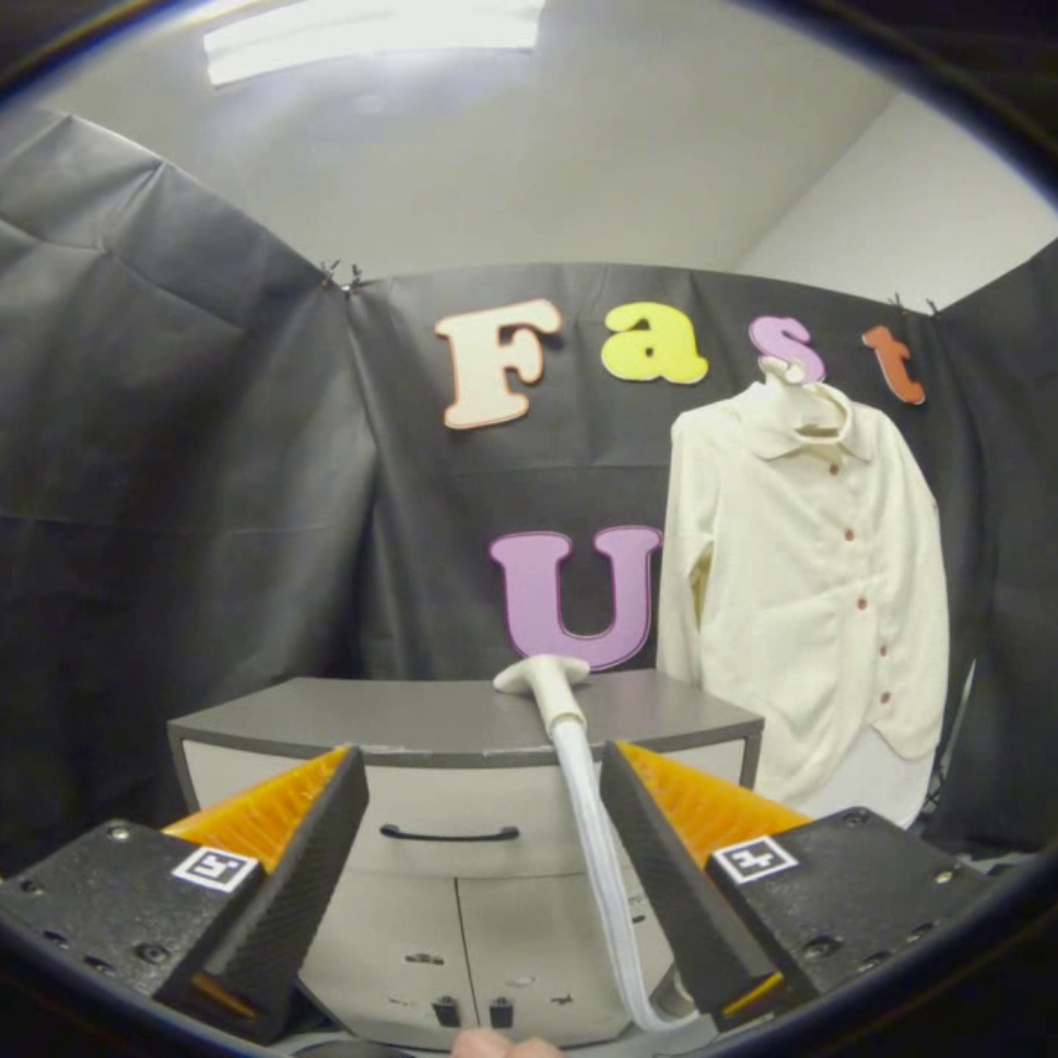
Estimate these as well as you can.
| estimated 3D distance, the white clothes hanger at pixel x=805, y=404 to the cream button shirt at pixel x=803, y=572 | 28.8 centimeters |
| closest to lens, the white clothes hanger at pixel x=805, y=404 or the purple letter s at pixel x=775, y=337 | The white clothes hanger |
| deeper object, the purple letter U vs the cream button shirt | The purple letter U |
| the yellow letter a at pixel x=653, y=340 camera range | 93.9 centimeters |
